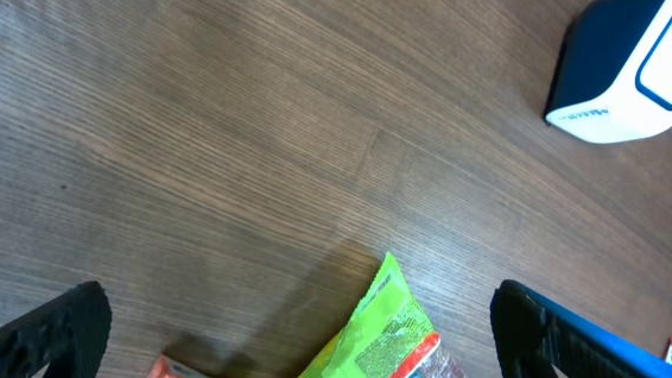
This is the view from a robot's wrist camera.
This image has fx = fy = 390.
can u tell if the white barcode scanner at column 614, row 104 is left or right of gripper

Right

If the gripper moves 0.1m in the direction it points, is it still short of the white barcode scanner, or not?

Yes

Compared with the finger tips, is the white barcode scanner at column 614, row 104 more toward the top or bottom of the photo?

Top

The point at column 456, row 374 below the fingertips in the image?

Yes

